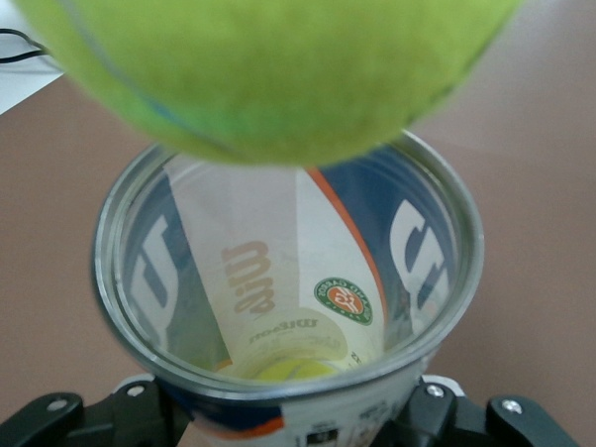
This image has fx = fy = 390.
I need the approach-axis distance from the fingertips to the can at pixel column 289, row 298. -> Along the tool axis, the can at pixel column 289, row 298 sits beyond the tool tip by 3.9 cm.
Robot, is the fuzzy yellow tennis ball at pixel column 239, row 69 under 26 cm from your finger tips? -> Yes.
